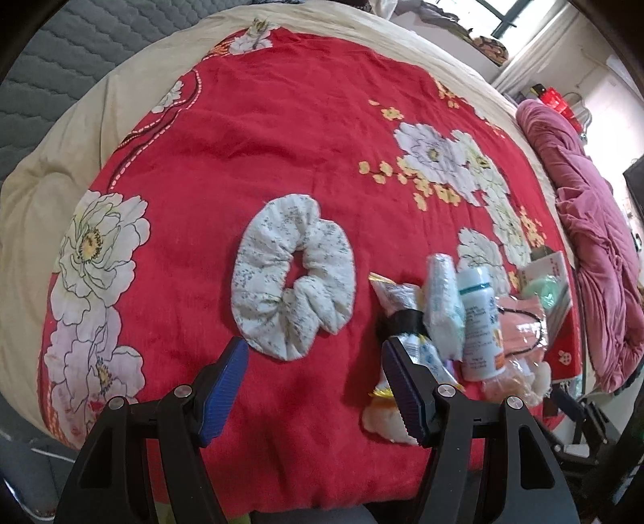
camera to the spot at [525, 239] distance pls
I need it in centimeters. 33.4 cm
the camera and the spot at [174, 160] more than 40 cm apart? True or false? false
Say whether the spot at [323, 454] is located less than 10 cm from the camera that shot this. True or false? false
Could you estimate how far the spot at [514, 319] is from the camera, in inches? 8.5 in
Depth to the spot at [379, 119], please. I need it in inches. 11.8 in
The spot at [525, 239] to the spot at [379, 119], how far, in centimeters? 33.5 cm
